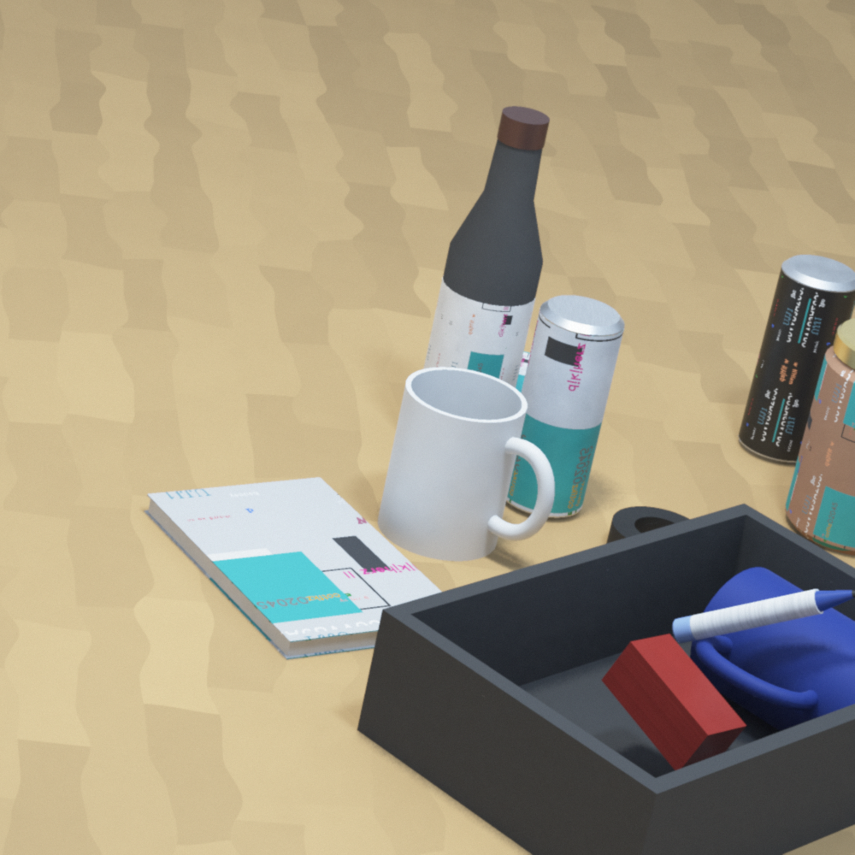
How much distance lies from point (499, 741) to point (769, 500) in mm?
495

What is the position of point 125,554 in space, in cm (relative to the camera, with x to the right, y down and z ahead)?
(-17.5, 7.3, 186.6)

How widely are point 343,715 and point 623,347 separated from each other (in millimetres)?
611

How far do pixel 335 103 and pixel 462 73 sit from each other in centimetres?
17.3

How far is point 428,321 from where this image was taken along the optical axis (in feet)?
7.433

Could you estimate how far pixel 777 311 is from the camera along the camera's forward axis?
2.124 meters

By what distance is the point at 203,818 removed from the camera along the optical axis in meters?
1.627

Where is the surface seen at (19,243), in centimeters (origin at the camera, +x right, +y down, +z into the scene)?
(-28.5, -12.9, 225.2)

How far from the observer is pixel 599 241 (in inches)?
97.29

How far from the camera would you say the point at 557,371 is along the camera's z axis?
6.457 ft

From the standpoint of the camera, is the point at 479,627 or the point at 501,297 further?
the point at 501,297

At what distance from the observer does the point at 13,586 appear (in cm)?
180.6

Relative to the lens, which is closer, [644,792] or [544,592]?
[644,792]

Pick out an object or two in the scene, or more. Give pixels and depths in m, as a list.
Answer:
- can [566, 398]: 1.973 m
- mug [780, 657]: 1.779 m

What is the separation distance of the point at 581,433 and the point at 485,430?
105 millimetres

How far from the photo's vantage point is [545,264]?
2406 millimetres

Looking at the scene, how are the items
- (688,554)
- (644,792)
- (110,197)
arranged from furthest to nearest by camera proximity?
(110,197) > (688,554) > (644,792)

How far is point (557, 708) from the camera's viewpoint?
1792mm
